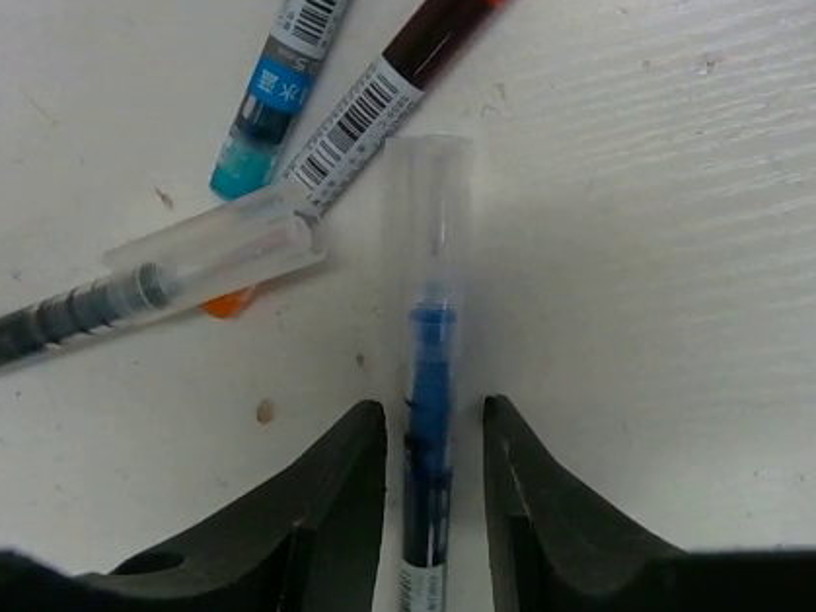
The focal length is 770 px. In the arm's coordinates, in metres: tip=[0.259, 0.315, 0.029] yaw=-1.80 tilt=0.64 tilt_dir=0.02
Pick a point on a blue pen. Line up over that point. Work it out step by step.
Blue pen: pixel (425, 429)
Spot straight below the gripper: (434, 415)
Offset right in the picture: about -0.001 m
Offset up in the picture: about -0.002 m
Picture right, in the arm's axes = (cos(yaw), sin(yaw)) = (cos(-1.80), sin(-1.80)) = (-0.227, -0.974)
Picture up, in the arm's axes = (-sin(yaw), cos(yaw)) = (0.974, -0.227)
Move = offset right * picture right + offset up * picture up = -0.001 * (-0.227, -0.974) + (-0.002) * (0.974, -0.227) = (-0.002, 0.001) m
Target = tip + move = (0.259, 0.315) + (-0.002, 0.001) = (0.257, 0.316) m
Length of the move = sqrt((-0.002)^2 + 0.001^2) = 0.002 m
Lined up before moving (within 0.02 m)? 0.002 < 0.02, so yes
